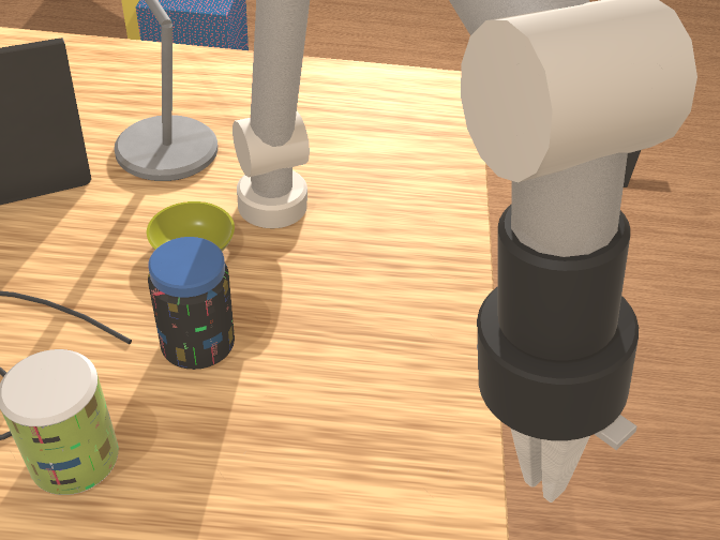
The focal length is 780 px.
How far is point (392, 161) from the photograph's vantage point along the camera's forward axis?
3.365 feet

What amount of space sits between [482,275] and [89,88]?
2.046 feet

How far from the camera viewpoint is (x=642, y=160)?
94.91 inches

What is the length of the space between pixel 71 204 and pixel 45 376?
36.4cm

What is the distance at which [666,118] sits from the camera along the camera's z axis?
0.989 feet

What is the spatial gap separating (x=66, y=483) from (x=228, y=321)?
19.9cm

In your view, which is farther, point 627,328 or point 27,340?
point 27,340

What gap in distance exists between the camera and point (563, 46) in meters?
0.279

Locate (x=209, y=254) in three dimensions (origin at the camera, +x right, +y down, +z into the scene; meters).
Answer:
(-0.137, -0.014, 0.714)

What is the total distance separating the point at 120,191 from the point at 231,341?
293mm

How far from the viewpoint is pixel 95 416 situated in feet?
2.052

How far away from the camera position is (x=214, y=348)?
750 millimetres

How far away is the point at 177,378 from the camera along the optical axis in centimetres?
75.8

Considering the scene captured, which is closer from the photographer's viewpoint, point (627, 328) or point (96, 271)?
point (627, 328)

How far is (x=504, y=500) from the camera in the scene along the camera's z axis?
68.3 centimetres

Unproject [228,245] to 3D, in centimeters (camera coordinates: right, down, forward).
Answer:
(-15.0, -2.8, 89.4)

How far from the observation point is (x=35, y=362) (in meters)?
0.627

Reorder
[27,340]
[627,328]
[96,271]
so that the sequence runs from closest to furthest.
[627,328], [27,340], [96,271]

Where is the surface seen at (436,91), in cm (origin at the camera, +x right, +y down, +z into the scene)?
(11.3, -26.4, 115.4)

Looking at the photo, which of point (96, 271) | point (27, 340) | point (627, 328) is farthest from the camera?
point (96, 271)

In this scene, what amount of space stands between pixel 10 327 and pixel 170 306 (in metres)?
0.207

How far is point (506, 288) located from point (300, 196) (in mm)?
564
